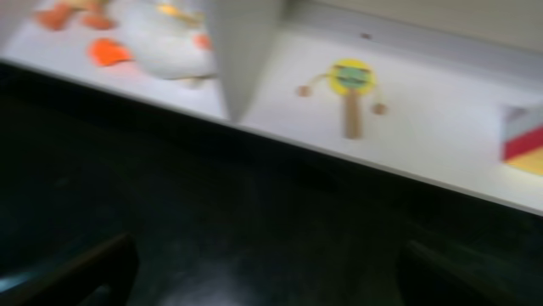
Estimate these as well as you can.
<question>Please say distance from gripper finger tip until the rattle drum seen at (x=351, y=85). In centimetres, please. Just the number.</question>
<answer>25.1</answer>
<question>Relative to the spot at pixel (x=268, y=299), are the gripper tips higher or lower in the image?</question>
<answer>higher</answer>
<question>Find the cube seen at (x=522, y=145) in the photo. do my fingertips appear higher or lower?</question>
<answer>lower</answer>
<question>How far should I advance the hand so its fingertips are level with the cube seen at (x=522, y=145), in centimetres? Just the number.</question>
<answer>18.1</answer>
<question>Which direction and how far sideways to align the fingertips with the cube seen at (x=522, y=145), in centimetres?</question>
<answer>right 23.6</answer>
